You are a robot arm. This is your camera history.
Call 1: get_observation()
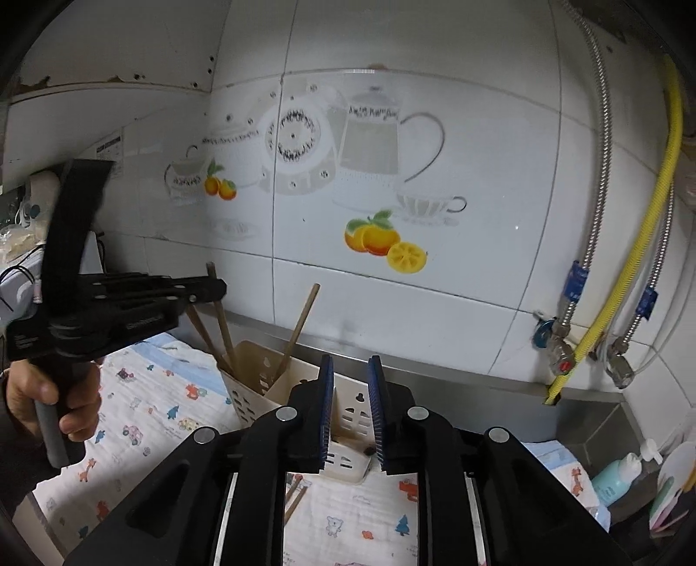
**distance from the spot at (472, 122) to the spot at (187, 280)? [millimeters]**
312 mm

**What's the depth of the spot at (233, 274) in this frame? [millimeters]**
390 mm

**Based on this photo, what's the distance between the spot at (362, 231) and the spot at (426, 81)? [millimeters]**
194 mm

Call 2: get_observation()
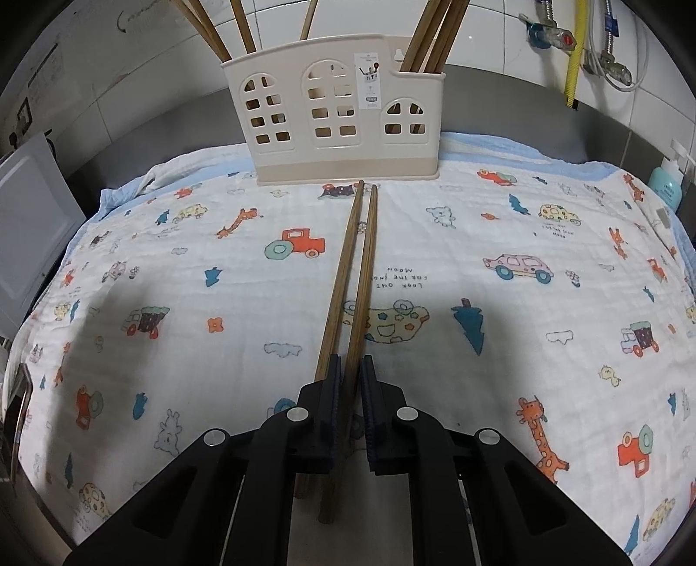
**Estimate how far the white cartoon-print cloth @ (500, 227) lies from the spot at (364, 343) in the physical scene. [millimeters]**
147 mm

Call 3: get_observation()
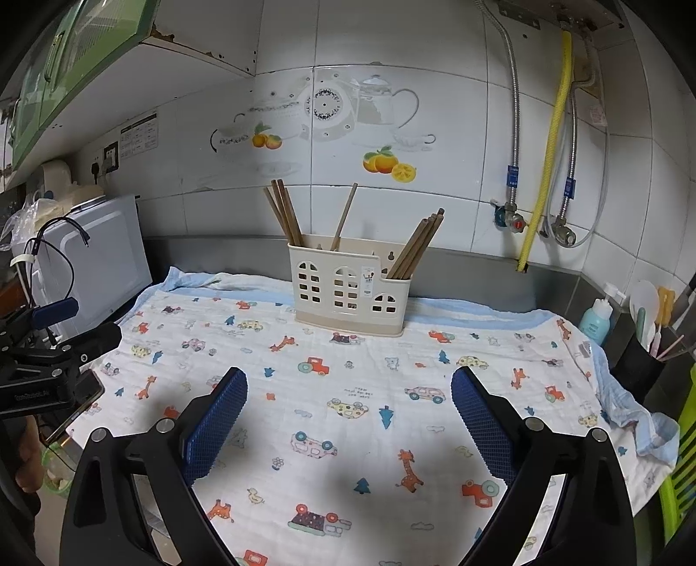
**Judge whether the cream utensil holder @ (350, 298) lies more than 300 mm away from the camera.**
yes

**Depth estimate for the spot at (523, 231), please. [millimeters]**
462 mm

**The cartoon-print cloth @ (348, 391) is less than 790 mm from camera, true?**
yes

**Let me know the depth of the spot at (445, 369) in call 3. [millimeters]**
375 mm

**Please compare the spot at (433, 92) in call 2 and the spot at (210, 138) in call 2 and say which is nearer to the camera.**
the spot at (433, 92) in call 2

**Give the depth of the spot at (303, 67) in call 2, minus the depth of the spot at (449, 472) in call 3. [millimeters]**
-76 mm

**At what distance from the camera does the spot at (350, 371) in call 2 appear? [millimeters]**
125 mm

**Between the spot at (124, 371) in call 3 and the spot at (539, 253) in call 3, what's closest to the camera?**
the spot at (124, 371) in call 3

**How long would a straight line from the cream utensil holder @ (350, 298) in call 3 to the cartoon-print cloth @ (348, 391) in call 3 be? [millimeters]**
149 mm

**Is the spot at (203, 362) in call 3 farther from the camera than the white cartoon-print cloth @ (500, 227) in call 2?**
yes

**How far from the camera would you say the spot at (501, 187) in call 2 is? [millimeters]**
224 mm

